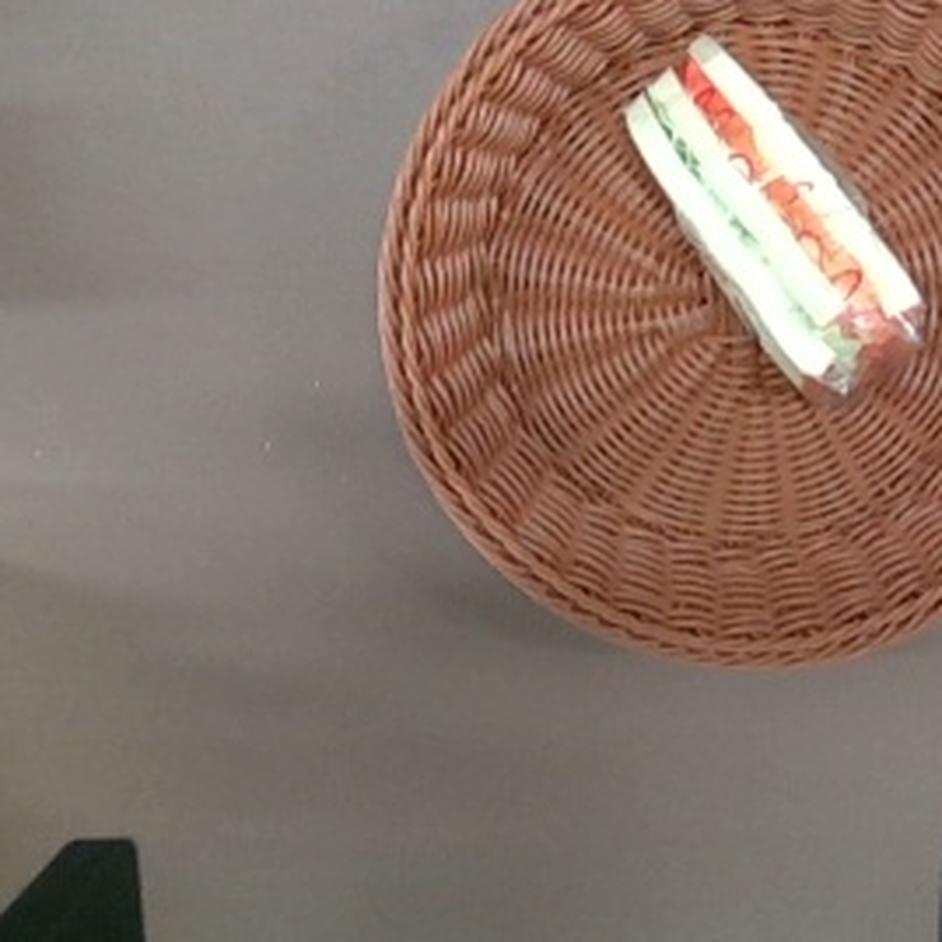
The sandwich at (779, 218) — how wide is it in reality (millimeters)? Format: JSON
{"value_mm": 53}
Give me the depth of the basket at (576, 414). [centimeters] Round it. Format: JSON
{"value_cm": 58}
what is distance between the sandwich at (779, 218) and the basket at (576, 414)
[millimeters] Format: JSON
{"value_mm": 147}
